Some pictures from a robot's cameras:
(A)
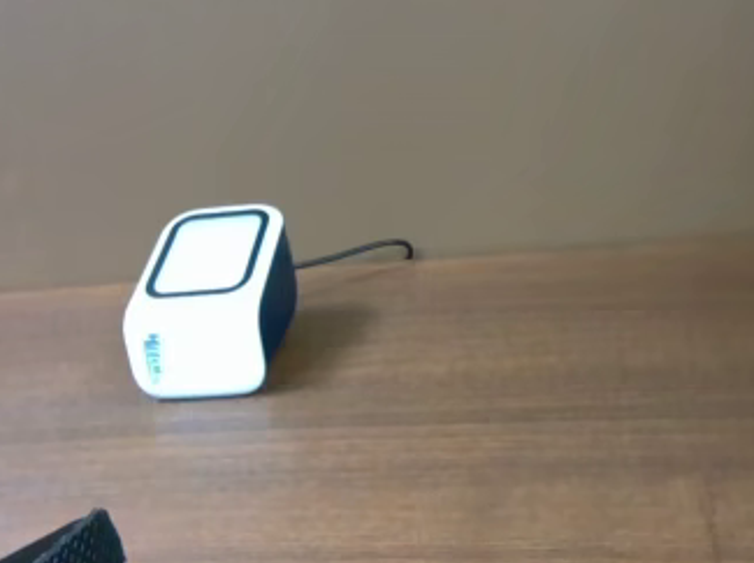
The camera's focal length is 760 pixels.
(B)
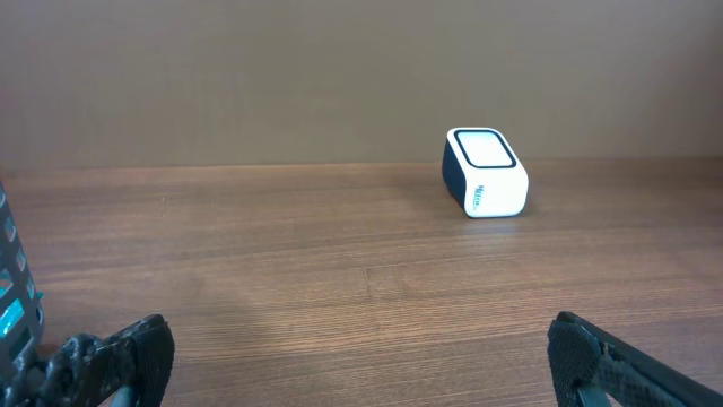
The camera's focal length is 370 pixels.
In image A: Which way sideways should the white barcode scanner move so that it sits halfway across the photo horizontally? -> right
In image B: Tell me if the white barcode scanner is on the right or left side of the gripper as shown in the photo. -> right
